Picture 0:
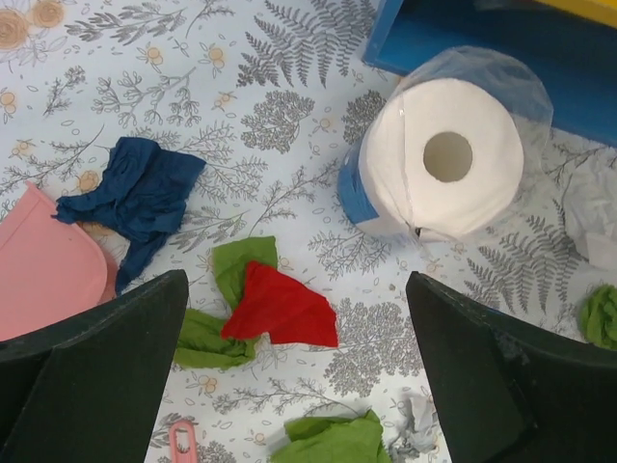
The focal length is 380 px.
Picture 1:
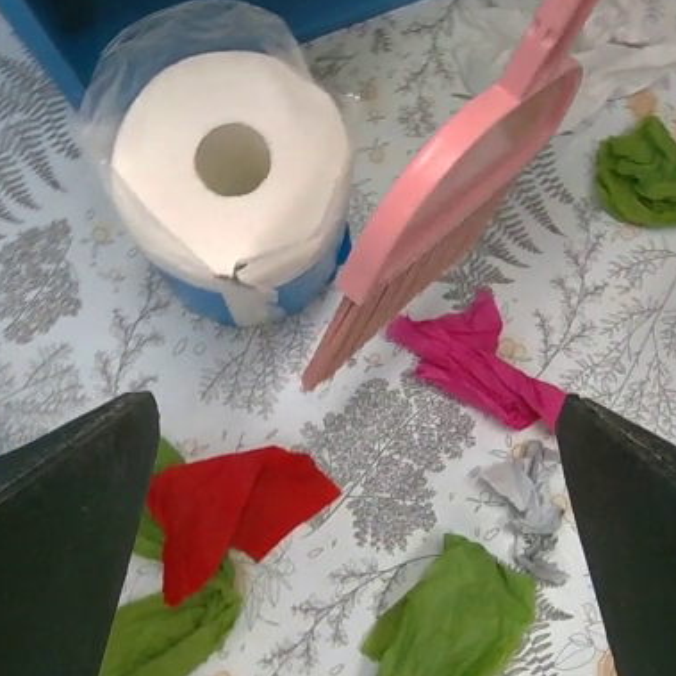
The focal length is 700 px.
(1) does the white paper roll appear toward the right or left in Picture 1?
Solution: Left.
